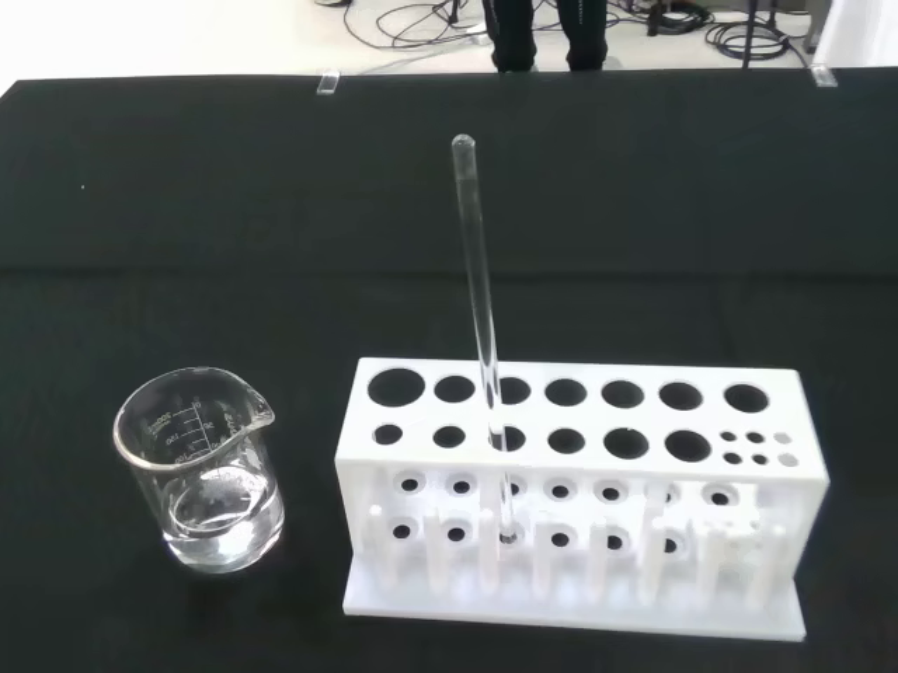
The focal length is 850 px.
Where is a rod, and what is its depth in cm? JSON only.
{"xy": [463, 146], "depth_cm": 30.9}
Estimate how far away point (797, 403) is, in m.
0.419
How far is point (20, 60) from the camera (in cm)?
277.1
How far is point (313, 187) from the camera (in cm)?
75.5
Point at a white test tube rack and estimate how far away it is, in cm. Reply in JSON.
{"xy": [632, 456], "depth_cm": 41.6}
